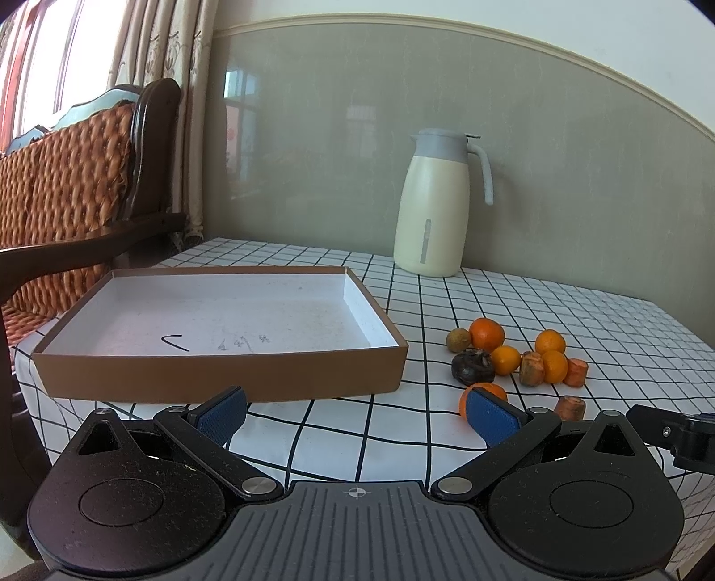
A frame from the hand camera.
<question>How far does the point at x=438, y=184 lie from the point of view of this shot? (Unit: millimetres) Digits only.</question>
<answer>544</answer>
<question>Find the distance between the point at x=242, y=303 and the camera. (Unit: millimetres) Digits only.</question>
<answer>412</answer>
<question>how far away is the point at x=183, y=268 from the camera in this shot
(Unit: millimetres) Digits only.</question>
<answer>400</answer>
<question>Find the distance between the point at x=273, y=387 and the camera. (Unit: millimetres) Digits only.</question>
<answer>252</answer>
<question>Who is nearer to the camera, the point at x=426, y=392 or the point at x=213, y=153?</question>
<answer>point at x=426, y=392</answer>
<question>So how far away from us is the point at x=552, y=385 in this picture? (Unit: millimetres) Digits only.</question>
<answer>306</answer>
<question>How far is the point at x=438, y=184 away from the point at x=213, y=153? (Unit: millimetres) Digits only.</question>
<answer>546</answer>
